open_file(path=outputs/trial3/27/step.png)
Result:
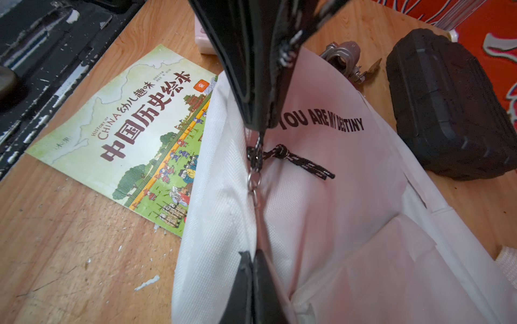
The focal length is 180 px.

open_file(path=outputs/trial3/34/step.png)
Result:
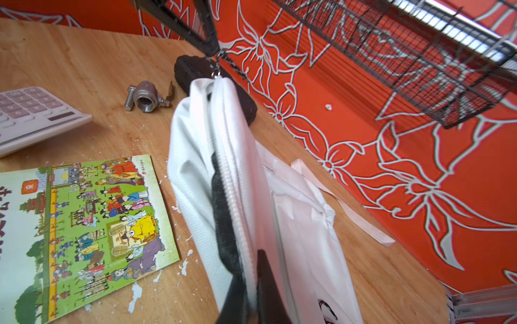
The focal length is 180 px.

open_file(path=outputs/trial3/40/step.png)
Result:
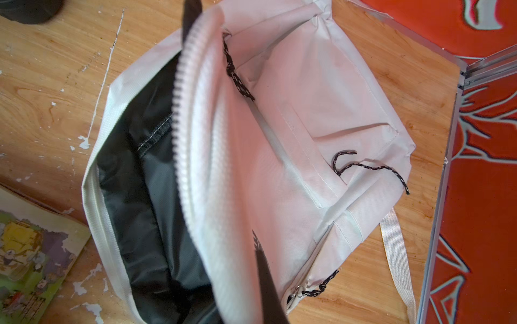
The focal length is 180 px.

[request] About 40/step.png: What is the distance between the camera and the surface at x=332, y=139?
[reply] about 0.264 metres
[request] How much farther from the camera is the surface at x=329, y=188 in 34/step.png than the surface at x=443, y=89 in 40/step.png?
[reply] 0.179 metres
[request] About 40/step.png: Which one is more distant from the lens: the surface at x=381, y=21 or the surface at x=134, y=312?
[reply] the surface at x=381, y=21
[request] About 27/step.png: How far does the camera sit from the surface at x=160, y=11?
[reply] about 0.293 metres
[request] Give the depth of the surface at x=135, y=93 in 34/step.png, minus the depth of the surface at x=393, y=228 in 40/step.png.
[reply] 0.088 metres
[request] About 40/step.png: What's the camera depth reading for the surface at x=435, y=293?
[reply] about 0.351 metres
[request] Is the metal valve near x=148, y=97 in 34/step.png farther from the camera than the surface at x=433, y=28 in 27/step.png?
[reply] no
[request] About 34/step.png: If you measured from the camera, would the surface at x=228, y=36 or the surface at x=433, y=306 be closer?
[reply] the surface at x=433, y=306
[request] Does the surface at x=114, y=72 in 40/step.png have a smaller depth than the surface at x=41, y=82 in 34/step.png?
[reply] yes
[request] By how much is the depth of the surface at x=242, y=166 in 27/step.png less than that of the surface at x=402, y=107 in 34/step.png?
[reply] 0.346 metres
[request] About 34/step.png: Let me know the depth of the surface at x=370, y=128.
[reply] about 0.499 metres
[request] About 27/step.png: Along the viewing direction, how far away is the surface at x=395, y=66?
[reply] about 0.341 metres
